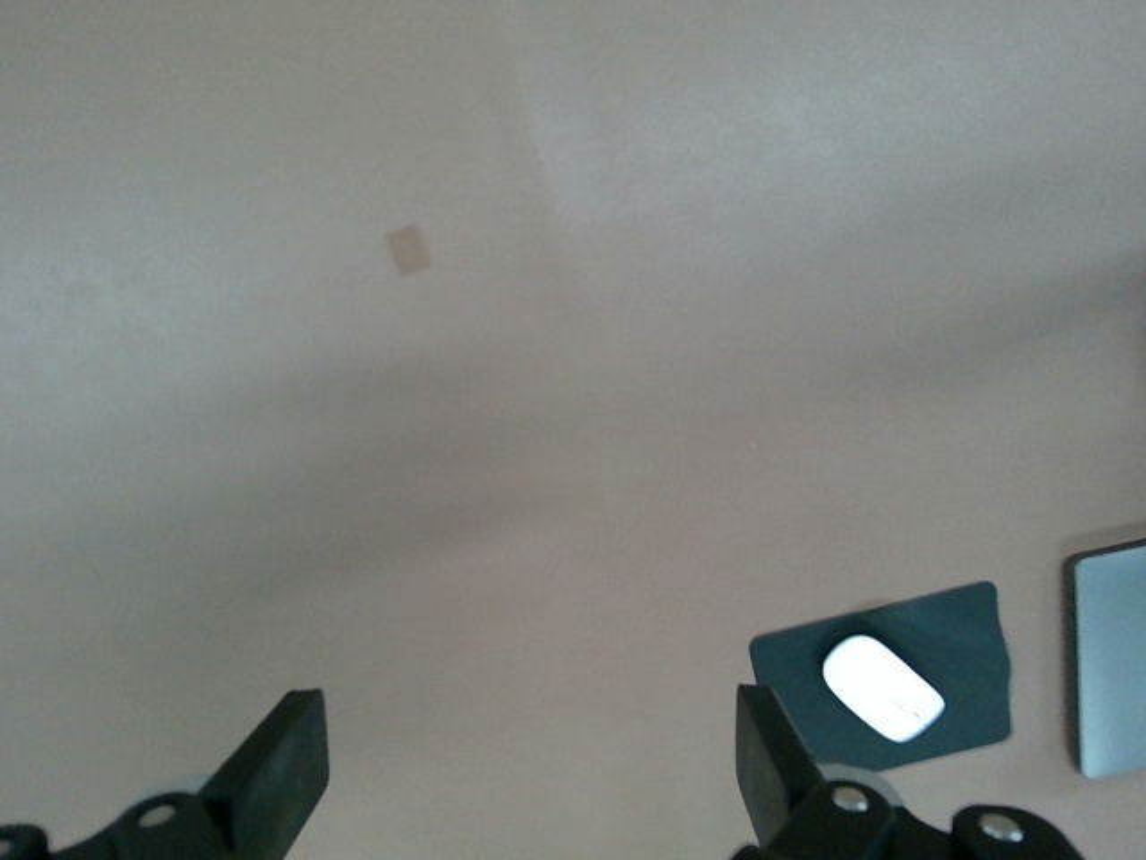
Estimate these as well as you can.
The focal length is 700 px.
The physical width of the mouse comes out to 5.6 cm.
